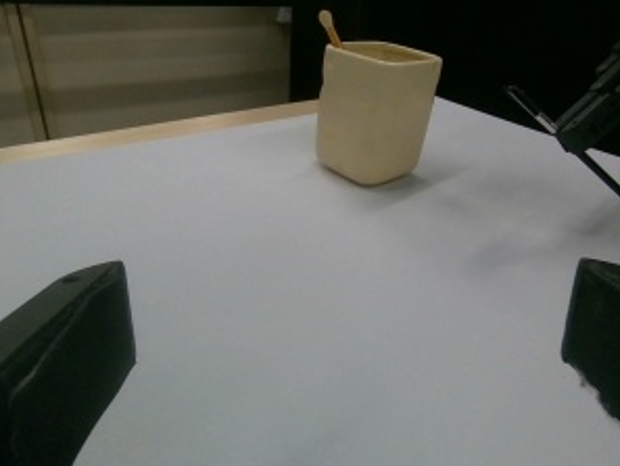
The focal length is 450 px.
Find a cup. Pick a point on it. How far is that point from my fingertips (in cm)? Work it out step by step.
Where the fingertips would meet: pixel (341, 276), depth: about 11.4 cm
Cup: pixel (380, 74), depth: about 35.6 cm
Ahead = object depth - fingertip depth = 35.6 - 11.4 = 24.2 cm
Right of the fingertips: about 5.2 cm
Down from the fingertips: about -14.4 cm
Straight-line distance = sqrt(ahead^2 + right^2 + down^2) = sqrt(24.2^2 + 5.2^2 + (-14.4)^2) = 28.6 cm
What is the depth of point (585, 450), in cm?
20.5
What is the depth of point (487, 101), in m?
1.175
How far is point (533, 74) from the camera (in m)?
1.058
